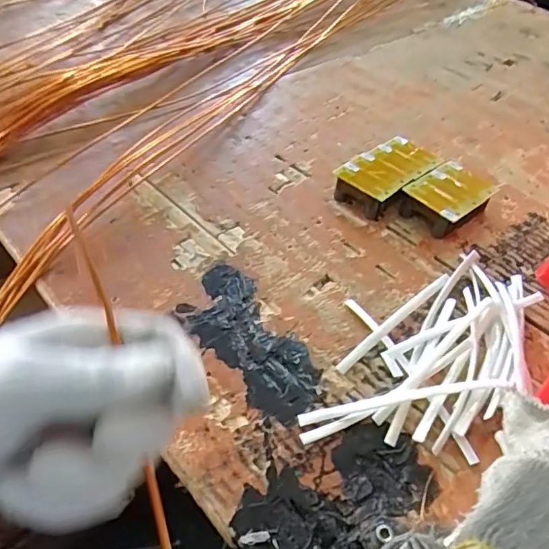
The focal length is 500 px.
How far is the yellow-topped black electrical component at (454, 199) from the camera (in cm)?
57.3
